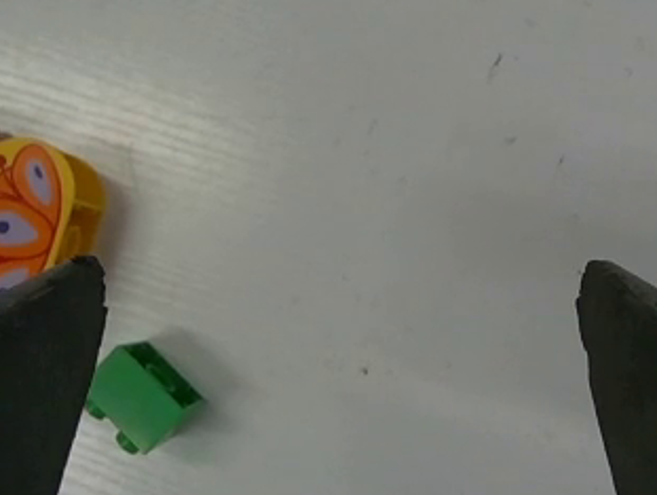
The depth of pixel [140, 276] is 0.31 m.
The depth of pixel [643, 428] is 0.12 m.
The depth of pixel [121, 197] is 0.31 m.
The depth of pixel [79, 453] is 0.31 m.
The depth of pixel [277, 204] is 0.31 m.
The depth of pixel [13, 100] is 0.32 m.
